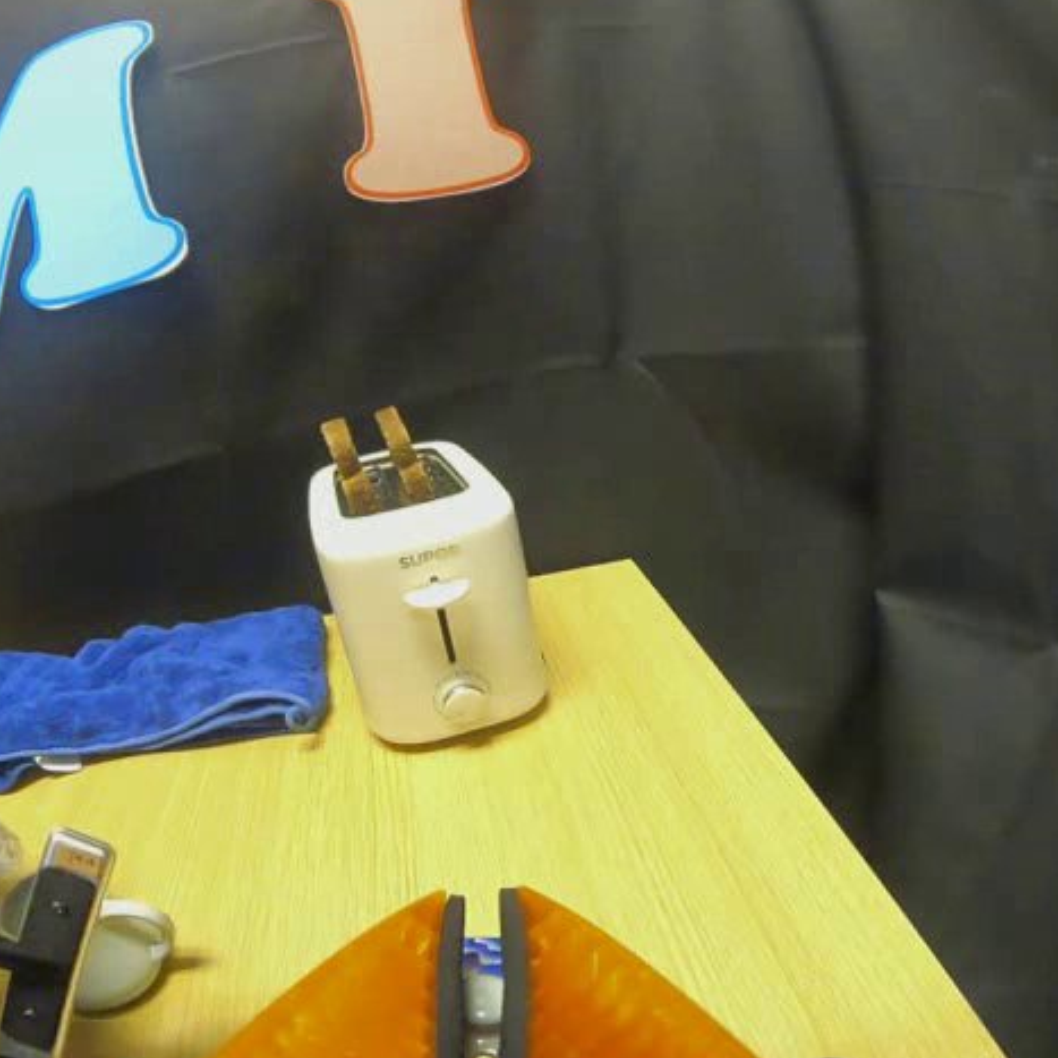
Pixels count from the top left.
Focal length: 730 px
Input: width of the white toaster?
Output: About 11.5 cm.
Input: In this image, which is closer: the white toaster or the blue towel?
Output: The white toaster.
